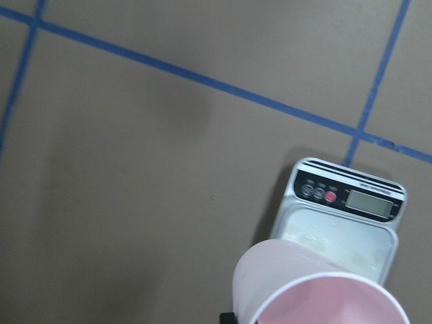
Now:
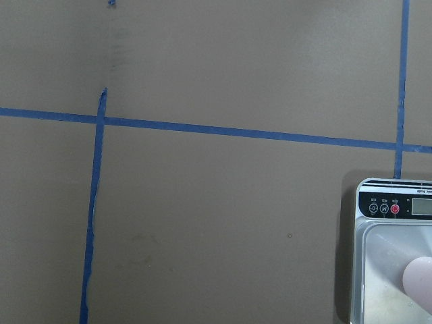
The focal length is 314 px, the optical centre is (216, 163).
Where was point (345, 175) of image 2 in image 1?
[290, 149]
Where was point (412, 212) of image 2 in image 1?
[347, 205]
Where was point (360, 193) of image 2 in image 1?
[298, 171]
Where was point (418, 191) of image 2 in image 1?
[361, 184]
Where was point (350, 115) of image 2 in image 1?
[314, 85]
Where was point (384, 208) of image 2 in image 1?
[319, 193]
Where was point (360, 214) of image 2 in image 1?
[291, 193]
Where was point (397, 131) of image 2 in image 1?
[361, 116]
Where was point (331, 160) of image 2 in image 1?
[280, 129]
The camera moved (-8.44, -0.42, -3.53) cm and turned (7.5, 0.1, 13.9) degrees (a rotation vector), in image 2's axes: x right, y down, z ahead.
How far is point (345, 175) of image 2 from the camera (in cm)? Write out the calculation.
Match in image 1: (290, 149)
Lens distortion: small
With the camera's turn undone = (290, 149) rotated by (-7.5, -0.1, -13.9) degrees = (289, 172)
Parallax in x = 289 - 345 = -56 px
Pixels from centre = 289 - 216 = 73 px
Depth = (focal length * move right - pixels from centre * move ahead) / parallax = (314 * (-8.44) - 73 * (-3.53)) / (-56) = (-2650.16 - (-257.69)) / (-56) = -2392.47 / (-56) = 42.7 cm
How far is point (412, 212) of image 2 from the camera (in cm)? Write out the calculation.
Match in image 1: (347, 205)
Lens distortion: small
With the camera's turn undone = (347, 205) rotated by (-7.5, -0.1, -13.9) degrees = (360, 214)
Parallax in x = 360 - 412 = -52 px
Pixels from centre = 360 - 216 = 144 px
Depth = (focal length * move right - pixels from centre * move ahead) / parallax = (314 * (-8.44) - 144 * (-3.53)) / (-52) = (-2650.16 - (-508.32)) / (-52) = -2141.84 / (-52) = 41.2 cm
